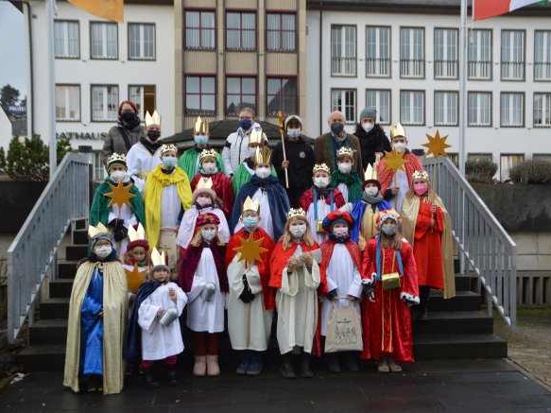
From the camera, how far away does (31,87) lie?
28493 mm

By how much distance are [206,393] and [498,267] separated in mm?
4212

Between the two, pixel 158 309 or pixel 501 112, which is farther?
pixel 501 112

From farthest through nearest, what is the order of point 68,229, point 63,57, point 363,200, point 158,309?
point 63,57 > point 68,229 > point 363,200 > point 158,309

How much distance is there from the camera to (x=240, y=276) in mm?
6319

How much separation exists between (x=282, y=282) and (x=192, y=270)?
991mm

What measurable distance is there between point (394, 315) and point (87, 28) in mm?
26674

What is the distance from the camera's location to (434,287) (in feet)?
23.4

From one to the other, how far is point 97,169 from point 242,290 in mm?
26853

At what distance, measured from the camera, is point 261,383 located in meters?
6.17

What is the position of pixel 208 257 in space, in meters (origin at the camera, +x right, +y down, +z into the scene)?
(-0.73, 0.56, 6.39)

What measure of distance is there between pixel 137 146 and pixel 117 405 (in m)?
3.85

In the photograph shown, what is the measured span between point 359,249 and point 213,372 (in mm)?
2138

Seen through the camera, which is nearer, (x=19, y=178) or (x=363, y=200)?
(x=363, y=200)

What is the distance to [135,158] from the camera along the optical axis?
8.15m

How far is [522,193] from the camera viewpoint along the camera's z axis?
1007cm

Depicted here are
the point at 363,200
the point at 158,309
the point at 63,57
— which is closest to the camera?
the point at 158,309

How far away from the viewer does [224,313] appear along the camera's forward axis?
680cm

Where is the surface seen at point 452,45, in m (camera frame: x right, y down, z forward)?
(9.38, -8.53, 30.41)

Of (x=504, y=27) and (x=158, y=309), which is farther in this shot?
(x=504, y=27)

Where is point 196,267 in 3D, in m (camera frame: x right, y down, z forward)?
(-0.86, 0.67, 6.36)

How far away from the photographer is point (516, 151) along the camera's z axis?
3104 cm

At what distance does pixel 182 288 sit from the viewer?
6.34 metres
